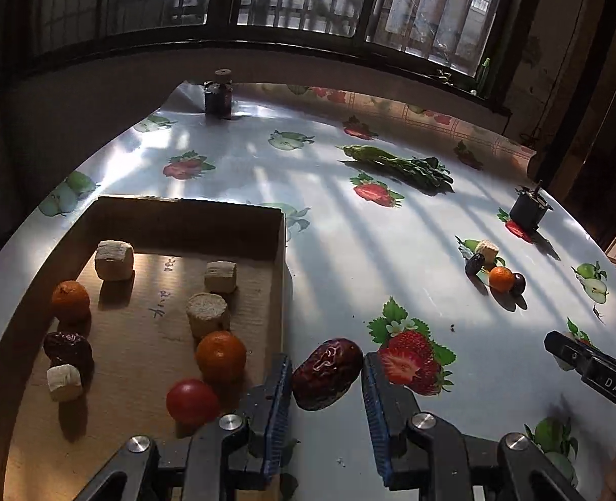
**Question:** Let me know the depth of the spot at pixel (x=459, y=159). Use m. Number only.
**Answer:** 0.63

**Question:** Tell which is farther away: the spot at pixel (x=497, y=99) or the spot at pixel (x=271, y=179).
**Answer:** spot at pixel (x=497, y=99)

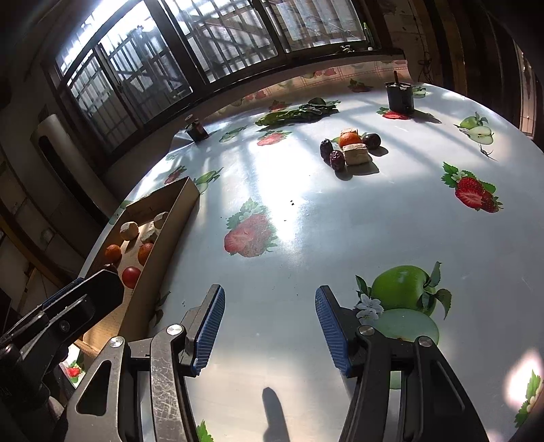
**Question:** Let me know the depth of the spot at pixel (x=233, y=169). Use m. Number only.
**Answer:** 0.36

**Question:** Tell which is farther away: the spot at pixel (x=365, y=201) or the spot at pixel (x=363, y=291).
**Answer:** spot at pixel (x=365, y=201)

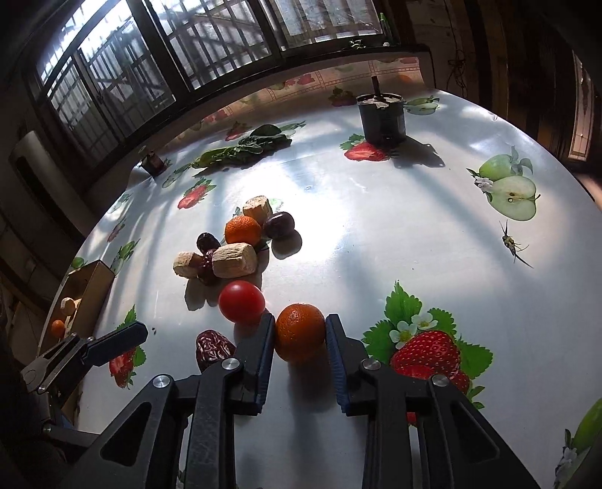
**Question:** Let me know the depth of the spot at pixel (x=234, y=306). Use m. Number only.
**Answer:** 0.14

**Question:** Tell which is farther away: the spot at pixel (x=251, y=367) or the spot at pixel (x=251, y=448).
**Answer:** spot at pixel (x=251, y=448)

